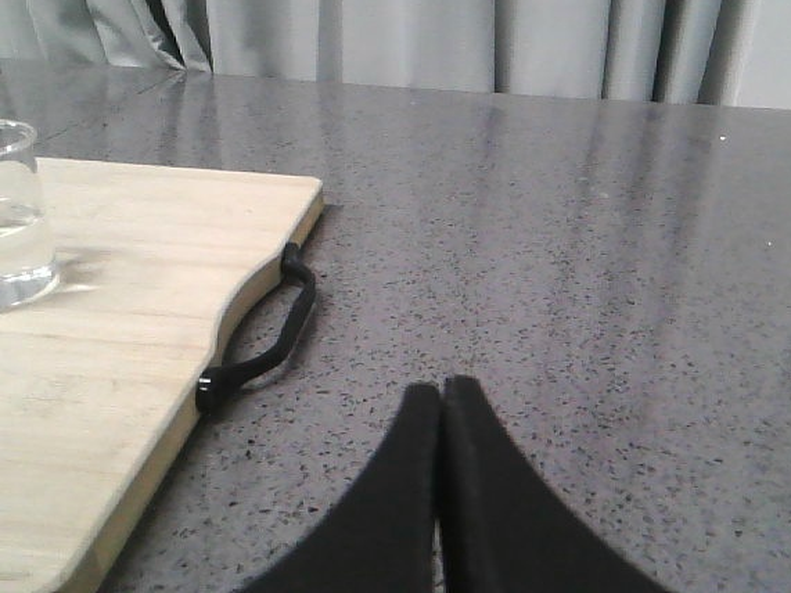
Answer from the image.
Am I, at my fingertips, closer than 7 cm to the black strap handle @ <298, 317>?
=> No
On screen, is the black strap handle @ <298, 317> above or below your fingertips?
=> Above
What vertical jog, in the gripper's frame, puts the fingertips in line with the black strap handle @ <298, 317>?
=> Down: 5.2 cm
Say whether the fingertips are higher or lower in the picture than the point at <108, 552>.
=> Higher
